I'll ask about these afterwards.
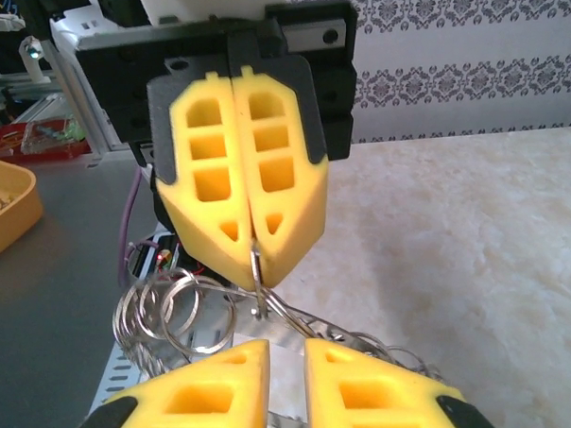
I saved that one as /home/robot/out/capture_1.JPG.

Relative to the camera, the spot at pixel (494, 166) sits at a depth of 59 cm.
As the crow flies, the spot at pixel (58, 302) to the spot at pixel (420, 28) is 67 cm.
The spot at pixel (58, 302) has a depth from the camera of 45 cm.
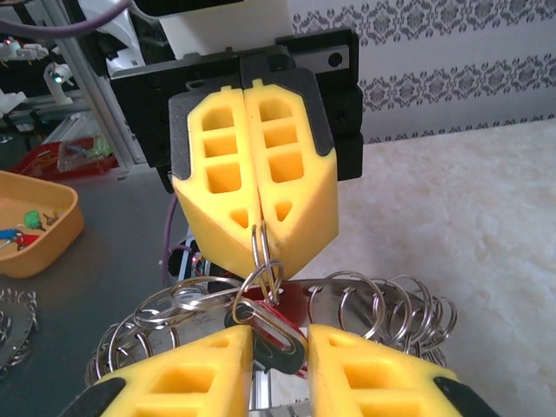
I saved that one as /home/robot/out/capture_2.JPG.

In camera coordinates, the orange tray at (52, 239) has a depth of 52 cm.
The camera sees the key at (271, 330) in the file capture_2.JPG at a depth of 10 cm.
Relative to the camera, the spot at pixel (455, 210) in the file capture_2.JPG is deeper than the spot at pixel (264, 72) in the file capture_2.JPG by 40 cm.
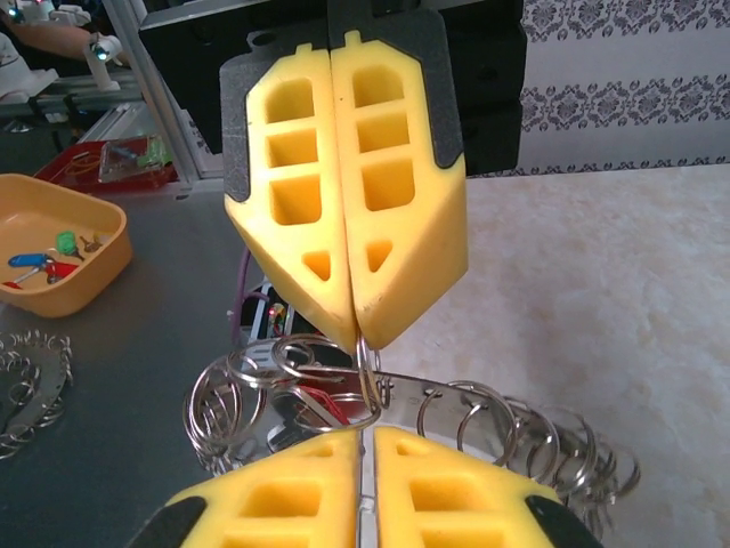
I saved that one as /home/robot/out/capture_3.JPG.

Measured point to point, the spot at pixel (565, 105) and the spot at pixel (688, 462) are 51 cm apart.
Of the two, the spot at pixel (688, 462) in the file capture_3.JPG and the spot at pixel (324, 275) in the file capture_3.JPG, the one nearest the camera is the spot at pixel (324, 275) in the file capture_3.JPG.
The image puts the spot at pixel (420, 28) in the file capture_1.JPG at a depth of 62 cm.
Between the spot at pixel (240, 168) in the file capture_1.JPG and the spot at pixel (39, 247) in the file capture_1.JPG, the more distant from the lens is the spot at pixel (39, 247) in the file capture_1.JPG.
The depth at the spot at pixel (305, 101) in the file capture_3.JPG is 10 cm.
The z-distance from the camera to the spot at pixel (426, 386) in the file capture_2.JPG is 6 cm.
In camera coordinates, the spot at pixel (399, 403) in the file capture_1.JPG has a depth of 6 cm.
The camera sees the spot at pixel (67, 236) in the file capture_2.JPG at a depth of 55 cm.
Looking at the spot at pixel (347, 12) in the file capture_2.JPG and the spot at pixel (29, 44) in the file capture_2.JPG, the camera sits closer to the spot at pixel (347, 12) in the file capture_2.JPG.
